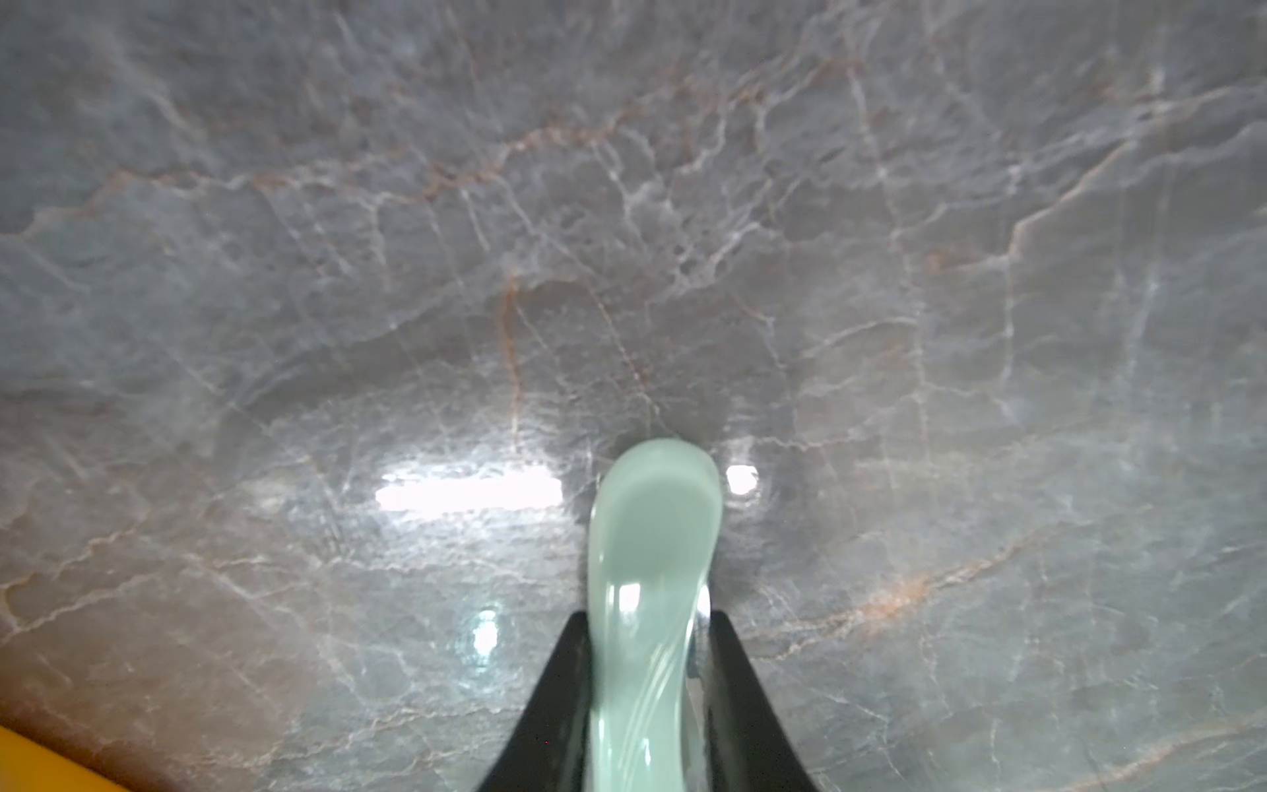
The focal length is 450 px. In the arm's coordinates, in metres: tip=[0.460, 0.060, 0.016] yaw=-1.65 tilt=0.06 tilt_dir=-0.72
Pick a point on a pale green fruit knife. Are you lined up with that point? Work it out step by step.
Pale green fruit knife: pixel (650, 548)
Going straight down, the gripper lands at: (644, 639)
Offset right in the image ≈ 0.001 m
Offset up in the image ≈ 0.026 m
Image right, in the arm's axes = (cos(yaw), sin(yaw)) = (cos(-1.65), sin(-1.65)) = (-0.079, -0.997)
Image up, in the arm's axes = (-sin(yaw), cos(yaw)) = (0.997, -0.079)
Move = offset right × image right + offset up × image up = 0.001 × (-0.079, -0.997) + 0.026 × (0.997, -0.079) = (0.026, -0.003) m
New position = tip + move = (0.460, 0.060) + (0.026, -0.003) = (0.486, 0.057) m
Distance to move = √(0.026² + (-0.003)²) = 0.026 m
Lined up (within 0.02 m)? 0.026 ≥ 0.02, so no
